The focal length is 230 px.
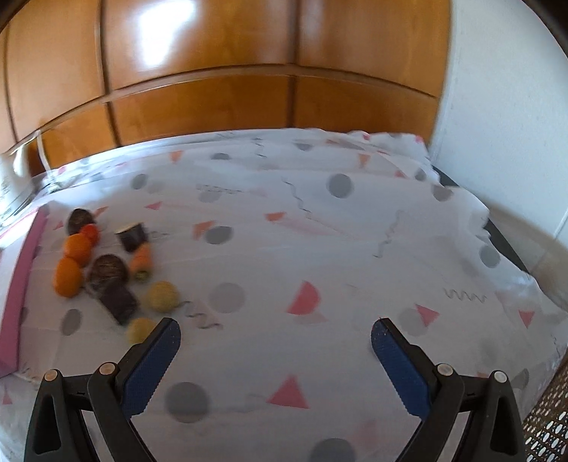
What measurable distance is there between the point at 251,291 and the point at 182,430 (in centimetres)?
12.7

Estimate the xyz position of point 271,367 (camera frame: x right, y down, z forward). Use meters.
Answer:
(-0.008, 0.094, 0.141)

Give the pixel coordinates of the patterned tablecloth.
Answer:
(318, 232)

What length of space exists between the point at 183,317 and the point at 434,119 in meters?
0.681

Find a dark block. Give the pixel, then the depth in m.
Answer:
[119,302], 0.142 m

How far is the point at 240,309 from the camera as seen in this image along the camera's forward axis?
0.583 ft

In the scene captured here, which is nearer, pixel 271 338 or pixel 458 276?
pixel 271 338

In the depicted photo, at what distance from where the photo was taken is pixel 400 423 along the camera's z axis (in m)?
0.103

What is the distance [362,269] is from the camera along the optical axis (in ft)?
0.705

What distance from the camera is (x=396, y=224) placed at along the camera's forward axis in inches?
10.44

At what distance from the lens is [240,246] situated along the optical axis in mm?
231

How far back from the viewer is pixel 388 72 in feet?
1.255

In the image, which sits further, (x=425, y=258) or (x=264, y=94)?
(x=264, y=94)

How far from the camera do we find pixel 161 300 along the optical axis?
160 mm

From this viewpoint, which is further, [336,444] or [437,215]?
[437,215]

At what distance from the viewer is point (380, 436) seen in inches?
3.86

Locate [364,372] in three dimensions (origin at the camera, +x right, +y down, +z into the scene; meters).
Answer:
(0.059, 0.100, 0.138)

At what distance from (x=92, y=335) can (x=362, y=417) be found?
22.6 cm

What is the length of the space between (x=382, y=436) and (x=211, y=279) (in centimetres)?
19.0
